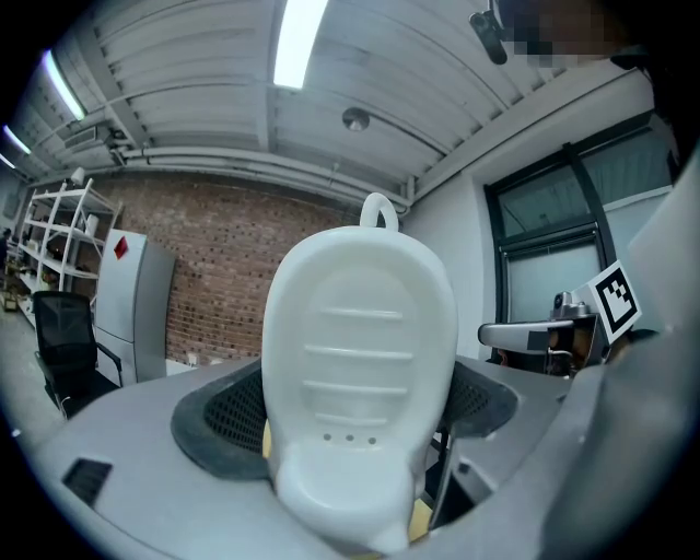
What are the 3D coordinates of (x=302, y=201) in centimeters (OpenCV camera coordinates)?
(-56.6, -87.2, 174.6)

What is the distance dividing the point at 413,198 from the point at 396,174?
1.220ft

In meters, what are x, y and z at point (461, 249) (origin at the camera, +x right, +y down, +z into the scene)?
(0.966, -0.251, 1.304)

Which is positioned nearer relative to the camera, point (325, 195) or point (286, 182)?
point (286, 182)

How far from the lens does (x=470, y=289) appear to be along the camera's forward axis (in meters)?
1.174

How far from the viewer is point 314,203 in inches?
70.84

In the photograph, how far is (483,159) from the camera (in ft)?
3.453

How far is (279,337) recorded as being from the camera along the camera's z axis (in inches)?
2.39

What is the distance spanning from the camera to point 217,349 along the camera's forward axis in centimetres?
127.6

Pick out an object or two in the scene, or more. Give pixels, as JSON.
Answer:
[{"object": "soap dish", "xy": [360, 362]}]

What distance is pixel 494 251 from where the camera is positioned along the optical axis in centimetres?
117.2

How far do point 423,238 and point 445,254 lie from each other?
15.33 inches

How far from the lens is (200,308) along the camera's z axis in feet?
4.132

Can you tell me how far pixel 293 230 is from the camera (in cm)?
168.2

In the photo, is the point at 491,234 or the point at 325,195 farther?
the point at 325,195

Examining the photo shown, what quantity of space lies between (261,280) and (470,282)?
1893 mm

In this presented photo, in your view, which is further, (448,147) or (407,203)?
(407,203)

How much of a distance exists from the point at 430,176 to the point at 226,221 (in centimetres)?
224.8
